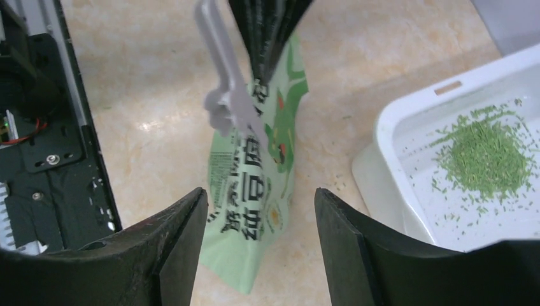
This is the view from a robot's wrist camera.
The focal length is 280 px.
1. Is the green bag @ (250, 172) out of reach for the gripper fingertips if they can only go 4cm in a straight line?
yes
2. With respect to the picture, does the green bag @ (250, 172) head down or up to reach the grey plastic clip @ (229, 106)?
up
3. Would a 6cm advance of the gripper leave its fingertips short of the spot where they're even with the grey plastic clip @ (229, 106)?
yes
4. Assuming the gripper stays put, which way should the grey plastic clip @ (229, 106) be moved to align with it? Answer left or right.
right
